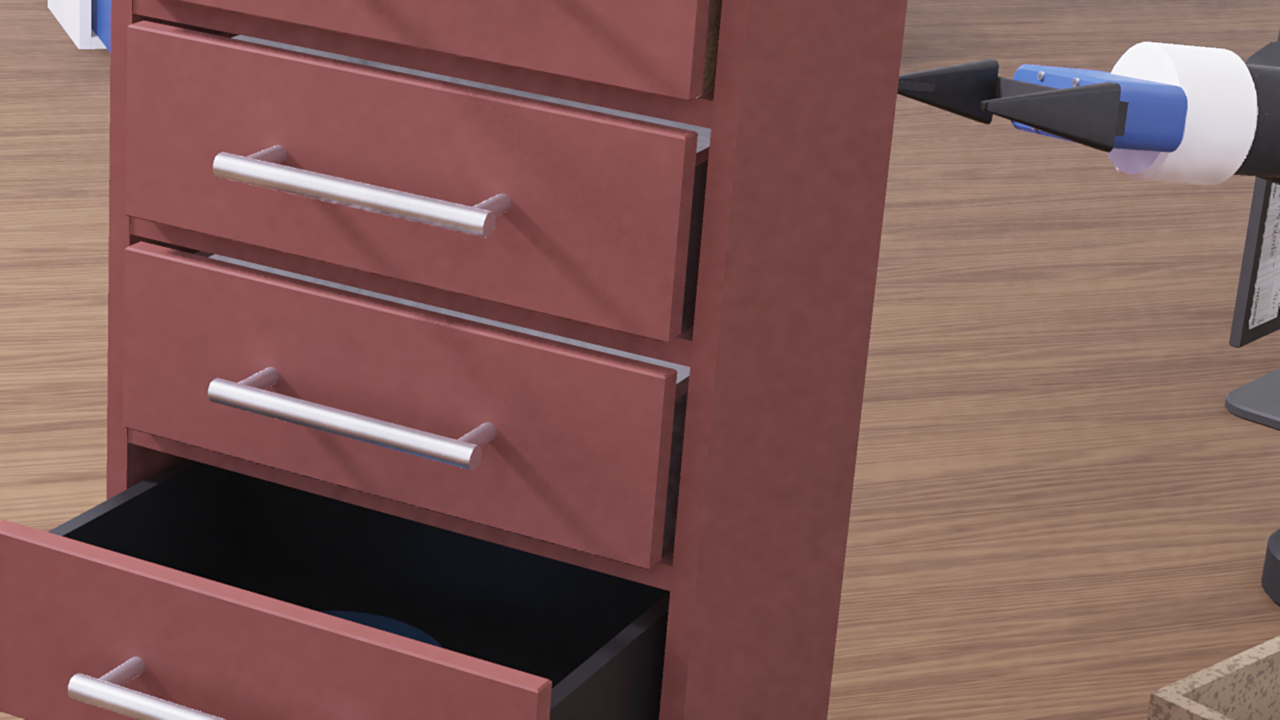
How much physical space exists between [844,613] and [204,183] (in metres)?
0.591

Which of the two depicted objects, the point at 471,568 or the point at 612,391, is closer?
the point at 612,391

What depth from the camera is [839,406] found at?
1.275m

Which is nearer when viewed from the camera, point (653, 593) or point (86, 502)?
point (653, 593)

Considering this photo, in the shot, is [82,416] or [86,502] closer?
[86,502]

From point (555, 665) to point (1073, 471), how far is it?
2.278 feet

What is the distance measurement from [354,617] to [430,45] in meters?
0.317

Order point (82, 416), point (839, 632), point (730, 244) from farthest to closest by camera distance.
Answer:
point (82, 416), point (839, 632), point (730, 244)

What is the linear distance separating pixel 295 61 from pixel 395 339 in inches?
4.99

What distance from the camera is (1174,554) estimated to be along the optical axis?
5.768 feet

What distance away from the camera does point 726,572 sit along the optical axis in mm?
1184

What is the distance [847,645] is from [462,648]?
1.211 ft

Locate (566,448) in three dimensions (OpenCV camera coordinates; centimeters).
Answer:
(-3.1, 3.8, 114.8)

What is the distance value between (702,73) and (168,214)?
270mm

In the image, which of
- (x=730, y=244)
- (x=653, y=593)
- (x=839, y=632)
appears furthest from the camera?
(x=839, y=632)

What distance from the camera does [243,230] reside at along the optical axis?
1.190 m

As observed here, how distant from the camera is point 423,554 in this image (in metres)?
1.312

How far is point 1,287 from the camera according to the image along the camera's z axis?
2.070 meters

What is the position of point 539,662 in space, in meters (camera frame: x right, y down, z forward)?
(-0.048, 0.144, 1.282)

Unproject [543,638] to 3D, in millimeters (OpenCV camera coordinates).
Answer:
(-46, 134, 1295)

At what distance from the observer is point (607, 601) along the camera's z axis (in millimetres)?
1273

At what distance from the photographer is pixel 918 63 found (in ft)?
9.810

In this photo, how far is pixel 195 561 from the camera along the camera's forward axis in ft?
4.320
